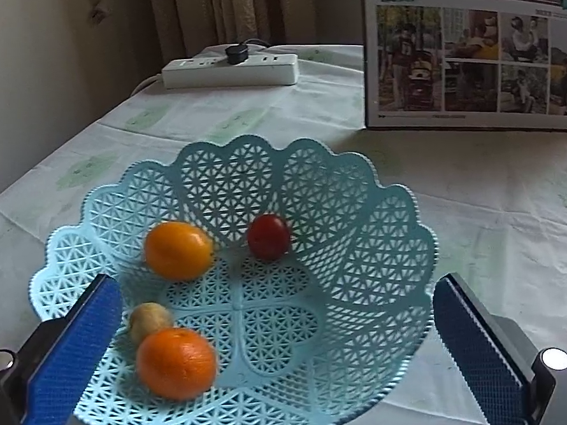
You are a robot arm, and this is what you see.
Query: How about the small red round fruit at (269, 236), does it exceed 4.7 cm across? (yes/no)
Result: No
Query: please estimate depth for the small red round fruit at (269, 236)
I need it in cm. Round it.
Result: 25 cm
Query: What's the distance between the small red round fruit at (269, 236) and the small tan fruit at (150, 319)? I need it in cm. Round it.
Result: 9 cm
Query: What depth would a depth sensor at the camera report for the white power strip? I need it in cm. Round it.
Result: 50 cm
